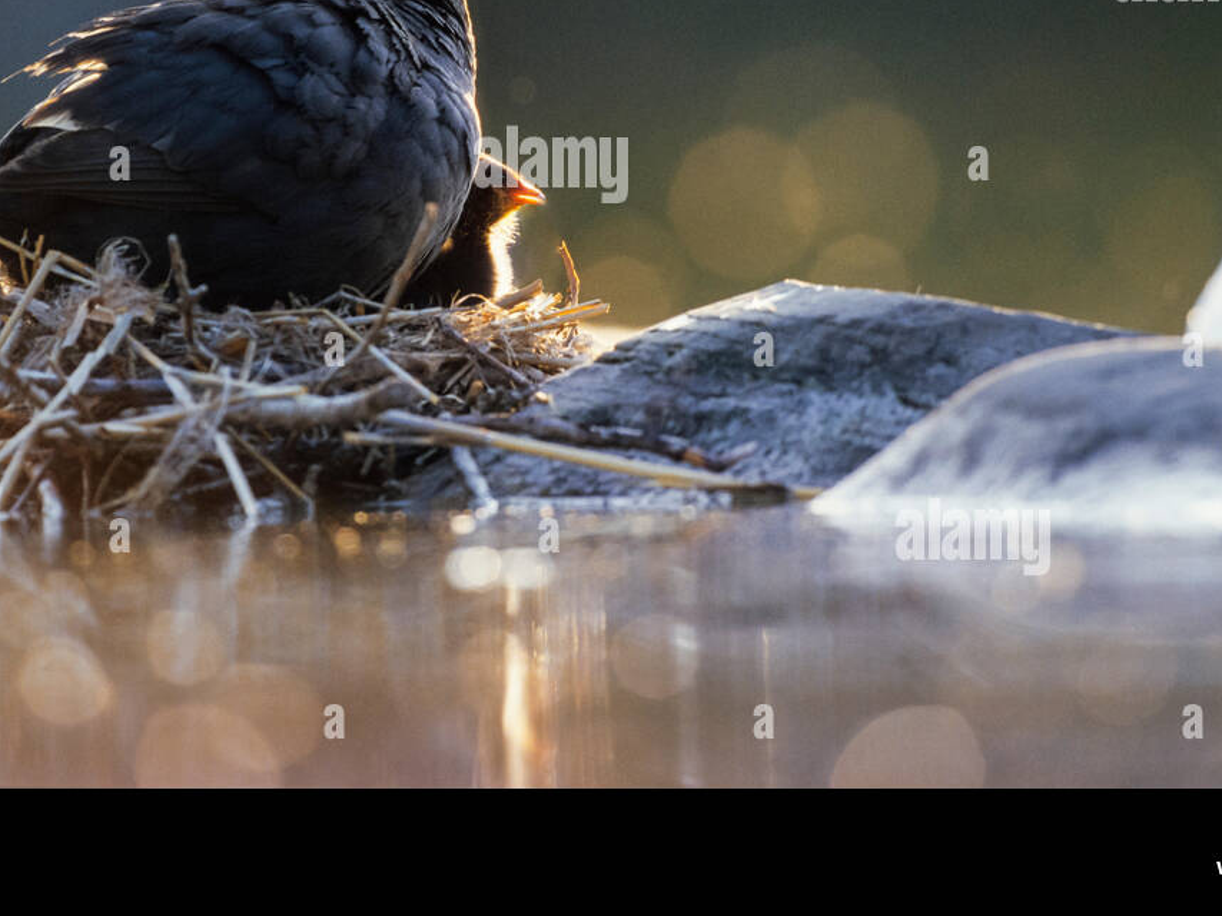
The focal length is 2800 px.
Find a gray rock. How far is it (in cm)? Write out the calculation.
Pixel: (776, 402)
Endpoints: (419, 475), (1111, 329)
Span in the image = sqrt((1111 - 419)**2 + (475 - 329)**2) = 707 px
Actual span ~ 27.0 cm
Depth = focal length * actual span / span in the image = 2800 * 27.0 / 707 = 106.9 cm
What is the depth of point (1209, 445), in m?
0.862
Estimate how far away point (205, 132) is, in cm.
116.9
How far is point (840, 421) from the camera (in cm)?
103.9
